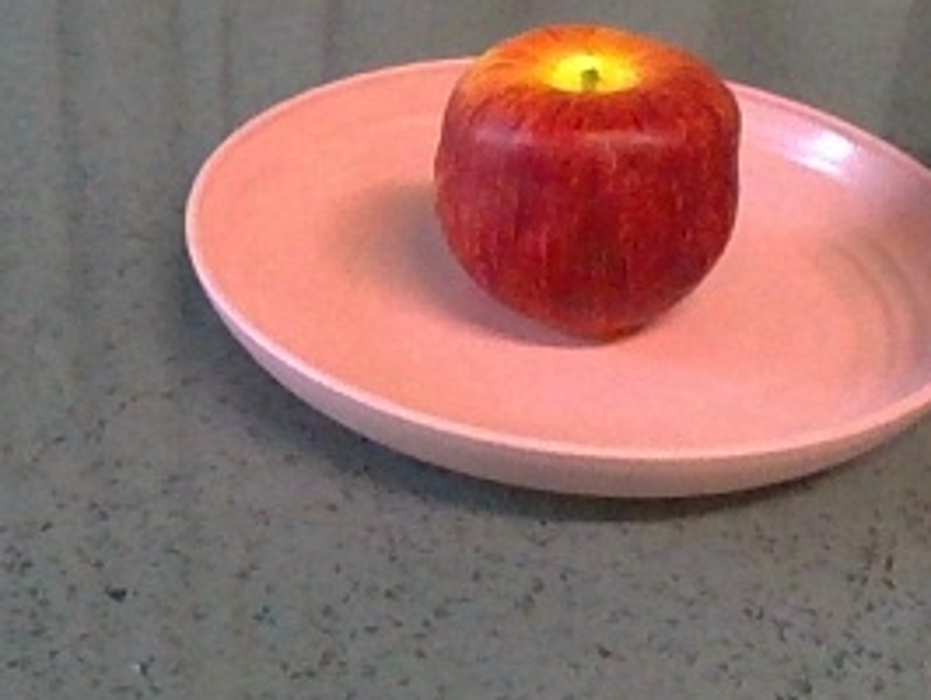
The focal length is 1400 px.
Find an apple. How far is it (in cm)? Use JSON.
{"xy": [582, 183], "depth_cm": 30.3}
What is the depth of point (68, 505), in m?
0.284
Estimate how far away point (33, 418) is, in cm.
31.0
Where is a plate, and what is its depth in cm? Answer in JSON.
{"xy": [838, 327], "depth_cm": 34.0}
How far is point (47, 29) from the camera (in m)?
0.528
